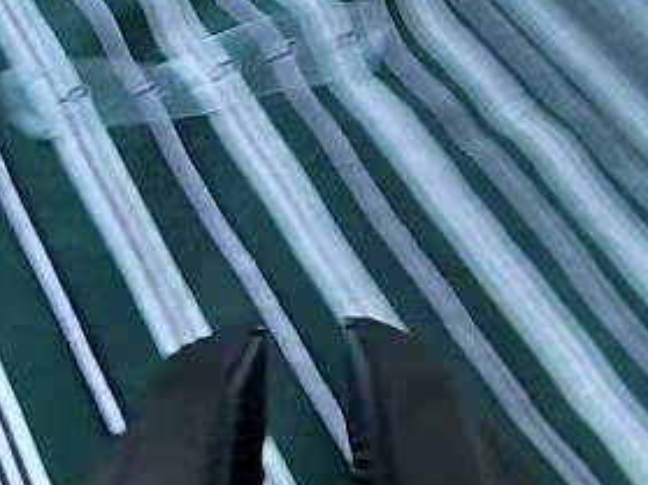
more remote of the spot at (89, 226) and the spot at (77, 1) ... the spot at (77, 1)
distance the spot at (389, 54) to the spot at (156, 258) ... 8.7 centimeters
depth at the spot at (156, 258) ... 15.0 centimeters
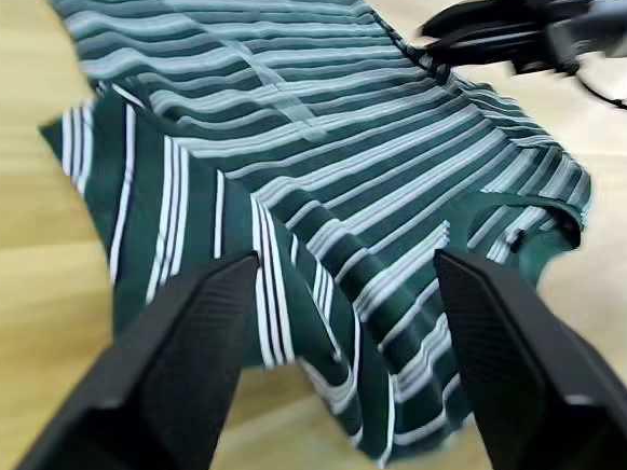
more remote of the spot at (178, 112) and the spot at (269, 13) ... the spot at (269, 13)
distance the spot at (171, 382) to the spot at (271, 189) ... 14.4 centimeters
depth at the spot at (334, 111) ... 25.2 centimeters
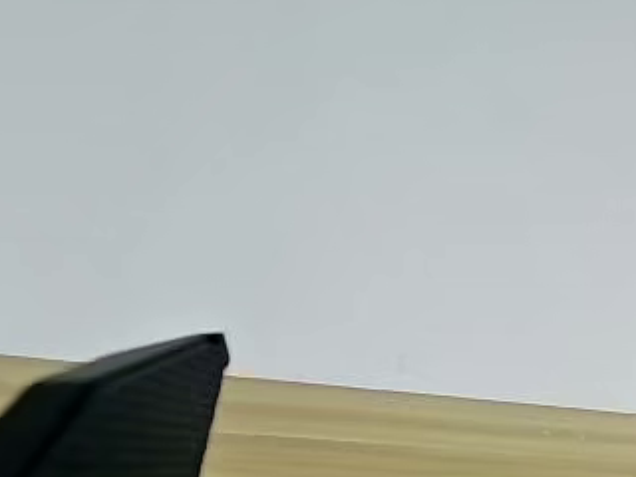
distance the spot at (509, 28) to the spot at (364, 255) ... 27.8 centimeters
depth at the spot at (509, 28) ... 64.2 centimeters
